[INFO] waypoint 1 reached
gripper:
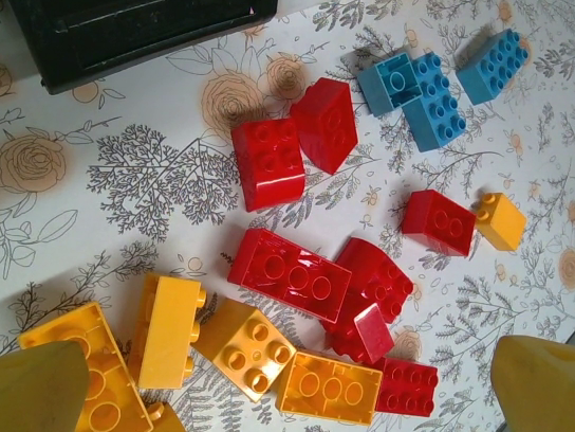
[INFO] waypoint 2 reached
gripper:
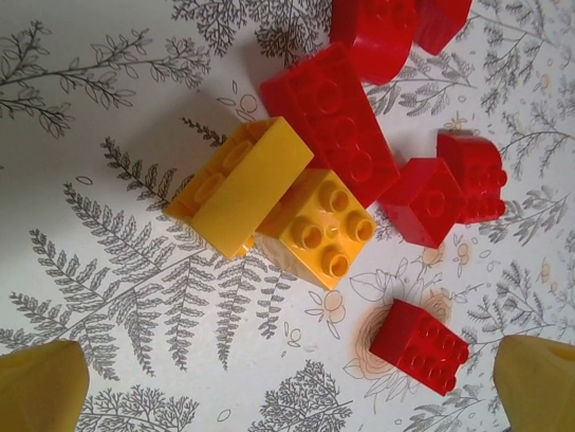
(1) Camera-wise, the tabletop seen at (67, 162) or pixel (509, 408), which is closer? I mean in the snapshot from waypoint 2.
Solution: pixel (509, 408)
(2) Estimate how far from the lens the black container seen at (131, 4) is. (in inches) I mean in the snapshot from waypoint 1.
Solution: about 6.6 inches
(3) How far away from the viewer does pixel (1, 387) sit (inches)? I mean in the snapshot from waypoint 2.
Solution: about 2.7 inches
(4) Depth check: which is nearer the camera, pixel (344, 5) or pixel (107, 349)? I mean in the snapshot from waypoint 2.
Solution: pixel (107, 349)
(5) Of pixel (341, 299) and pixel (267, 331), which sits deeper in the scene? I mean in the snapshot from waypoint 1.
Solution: pixel (341, 299)
